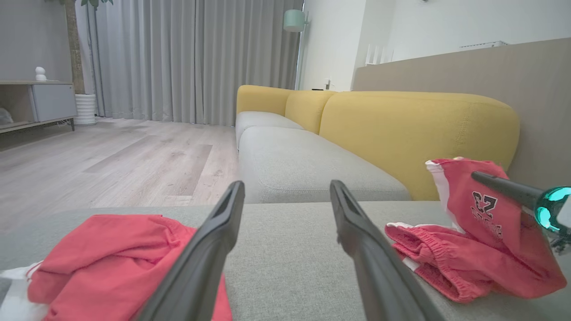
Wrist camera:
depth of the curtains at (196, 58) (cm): 315.1
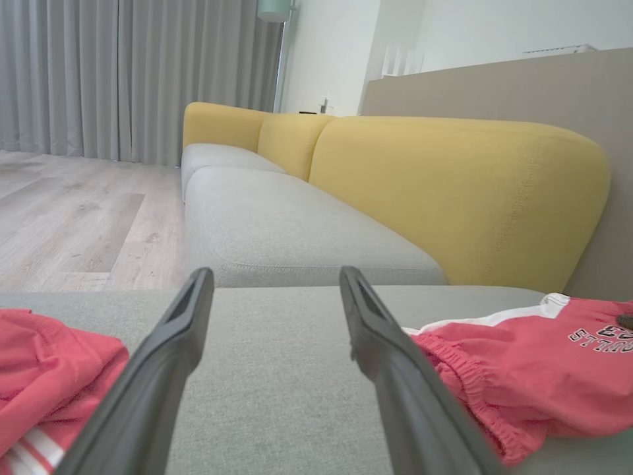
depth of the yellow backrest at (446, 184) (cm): 87.6
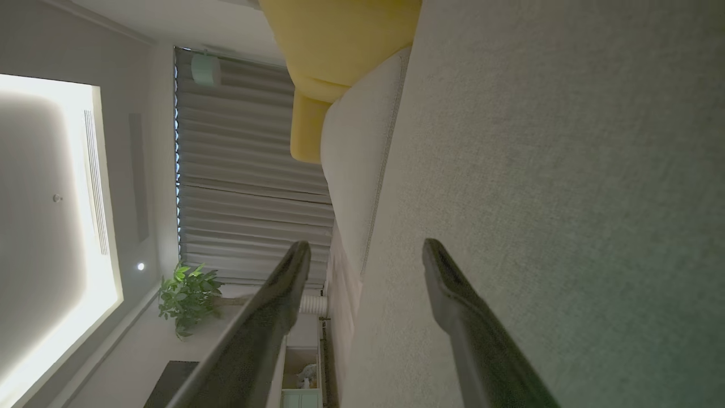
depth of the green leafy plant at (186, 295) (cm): 306.5
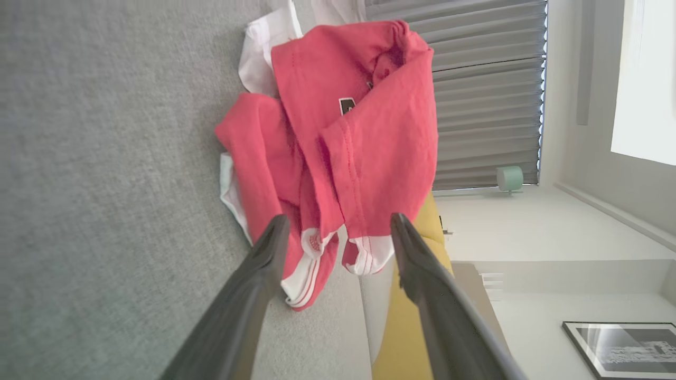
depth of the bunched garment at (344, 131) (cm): 14.7
